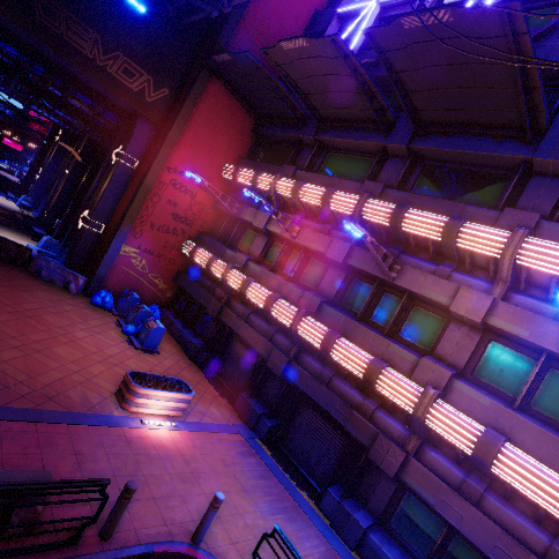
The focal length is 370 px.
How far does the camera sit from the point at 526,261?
9183mm

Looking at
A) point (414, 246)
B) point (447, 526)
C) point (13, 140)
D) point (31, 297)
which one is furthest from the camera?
point (13, 140)

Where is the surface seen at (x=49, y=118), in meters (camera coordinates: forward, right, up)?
(27.51, -17.24, 12.03)

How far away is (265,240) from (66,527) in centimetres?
1288

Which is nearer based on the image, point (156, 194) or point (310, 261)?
point (310, 261)

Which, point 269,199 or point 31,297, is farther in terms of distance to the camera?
point 269,199

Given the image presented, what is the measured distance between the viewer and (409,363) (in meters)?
10.6

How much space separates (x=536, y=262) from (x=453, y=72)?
555 centimetres

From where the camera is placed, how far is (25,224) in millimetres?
24745

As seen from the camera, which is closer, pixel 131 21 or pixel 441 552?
pixel 441 552

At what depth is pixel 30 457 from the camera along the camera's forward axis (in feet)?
24.2

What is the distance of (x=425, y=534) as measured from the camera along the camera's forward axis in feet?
31.5

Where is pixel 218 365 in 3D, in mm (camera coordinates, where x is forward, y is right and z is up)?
(16792, -2768, -3923)

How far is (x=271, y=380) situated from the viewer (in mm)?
14262

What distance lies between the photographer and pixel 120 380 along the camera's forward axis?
12.1m

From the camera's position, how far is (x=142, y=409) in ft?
35.4

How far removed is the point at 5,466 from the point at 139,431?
346cm

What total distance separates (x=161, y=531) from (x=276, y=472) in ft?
16.3

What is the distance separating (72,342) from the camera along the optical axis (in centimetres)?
1288

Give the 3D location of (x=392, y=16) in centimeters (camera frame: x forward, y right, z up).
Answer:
(1620, 491, 1148)

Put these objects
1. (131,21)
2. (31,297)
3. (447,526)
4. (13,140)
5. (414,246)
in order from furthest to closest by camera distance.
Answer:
(13,140) → (131,21) → (31,297) → (414,246) → (447,526)

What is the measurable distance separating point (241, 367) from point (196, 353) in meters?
2.60

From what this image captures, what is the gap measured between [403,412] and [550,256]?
5.54 metres
